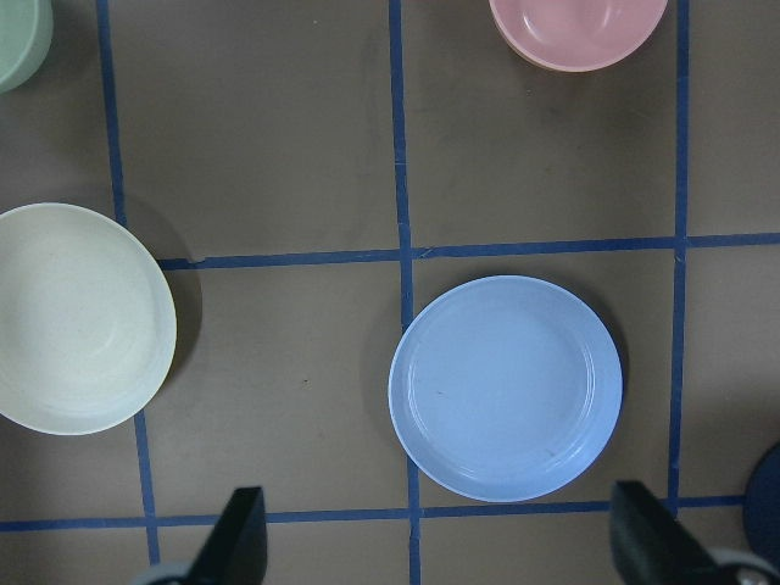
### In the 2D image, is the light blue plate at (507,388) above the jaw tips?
Yes

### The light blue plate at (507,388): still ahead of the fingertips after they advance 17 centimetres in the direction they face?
Yes

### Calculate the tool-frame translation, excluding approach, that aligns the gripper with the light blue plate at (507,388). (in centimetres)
8.8 centimetres to the right, 6.4 centimetres down

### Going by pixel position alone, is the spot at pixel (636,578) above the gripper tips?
No

